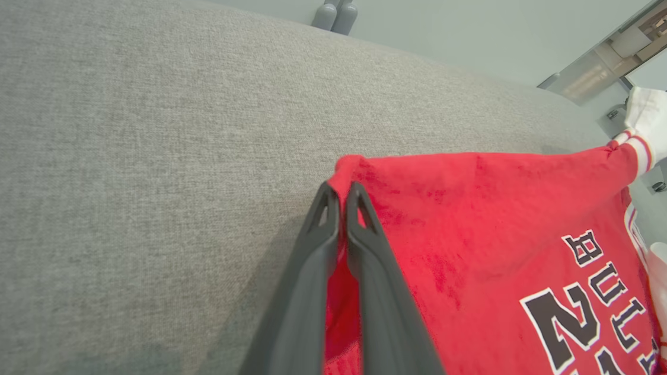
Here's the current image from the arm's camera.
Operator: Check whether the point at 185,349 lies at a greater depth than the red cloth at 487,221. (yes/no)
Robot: no
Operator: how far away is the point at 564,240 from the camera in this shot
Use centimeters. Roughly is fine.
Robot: 23 cm
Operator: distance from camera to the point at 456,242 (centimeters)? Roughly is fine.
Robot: 17 cm
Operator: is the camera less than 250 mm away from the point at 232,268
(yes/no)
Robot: yes
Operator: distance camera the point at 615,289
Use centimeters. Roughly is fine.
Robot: 23 cm
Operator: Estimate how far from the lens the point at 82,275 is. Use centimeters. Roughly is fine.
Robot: 9 cm
